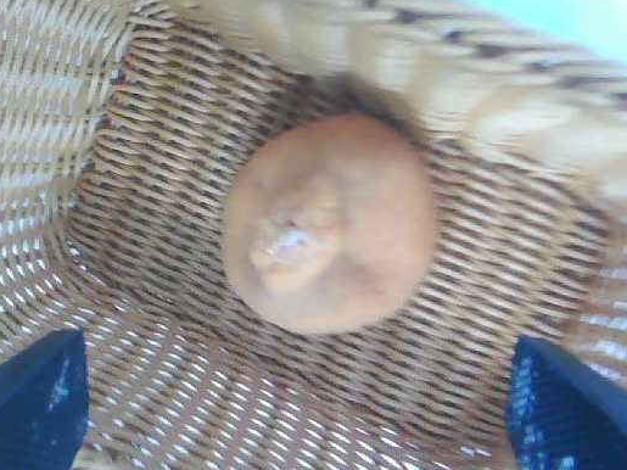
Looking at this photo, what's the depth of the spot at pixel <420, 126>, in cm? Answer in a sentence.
Measured from the camera, the spot at pixel <420, 126> is 24.3 cm away.
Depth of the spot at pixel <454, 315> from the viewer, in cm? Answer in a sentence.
The spot at pixel <454, 315> lies at roughly 26.4 cm from the camera.
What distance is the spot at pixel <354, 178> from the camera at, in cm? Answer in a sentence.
The distance between the lens and the spot at pixel <354, 178> is 21.3 cm.
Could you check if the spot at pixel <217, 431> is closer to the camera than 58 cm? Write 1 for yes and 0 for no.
1
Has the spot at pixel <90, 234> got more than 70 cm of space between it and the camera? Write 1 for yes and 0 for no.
0
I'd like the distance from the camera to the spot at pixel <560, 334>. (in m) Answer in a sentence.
The distance between the lens and the spot at pixel <560, 334> is 0.259 m.
